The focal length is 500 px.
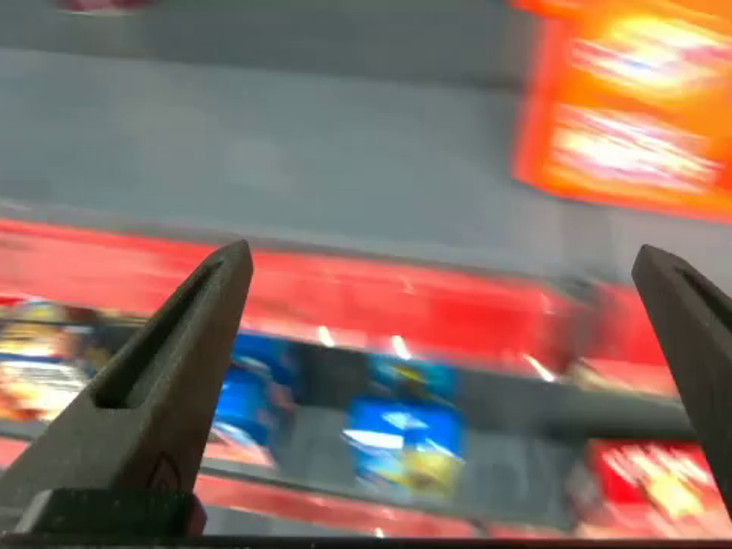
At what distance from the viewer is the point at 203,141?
275 mm

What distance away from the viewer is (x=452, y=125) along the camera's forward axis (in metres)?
0.272

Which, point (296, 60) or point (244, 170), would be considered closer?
point (244, 170)

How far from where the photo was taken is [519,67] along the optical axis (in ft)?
1.016

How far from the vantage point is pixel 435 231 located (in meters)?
0.225

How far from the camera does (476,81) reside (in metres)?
0.301

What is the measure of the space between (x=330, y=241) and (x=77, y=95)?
20.3 centimetres

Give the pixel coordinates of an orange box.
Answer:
[703, 107]

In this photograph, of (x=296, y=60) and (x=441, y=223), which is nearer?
(x=441, y=223)

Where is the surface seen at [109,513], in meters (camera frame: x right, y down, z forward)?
(-0.030, 0.028, 0.061)

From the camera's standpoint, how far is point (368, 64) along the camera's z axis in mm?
319

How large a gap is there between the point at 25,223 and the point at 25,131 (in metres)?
0.062

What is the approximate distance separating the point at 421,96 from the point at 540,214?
0.112 metres

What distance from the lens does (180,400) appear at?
85 millimetres

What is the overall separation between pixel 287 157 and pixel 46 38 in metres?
0.232

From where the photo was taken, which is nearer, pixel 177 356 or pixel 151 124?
pixel 177 356

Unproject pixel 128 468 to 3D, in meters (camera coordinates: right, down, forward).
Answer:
(-0.031, 0.026, 0.069)

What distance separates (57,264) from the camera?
27.8 cm
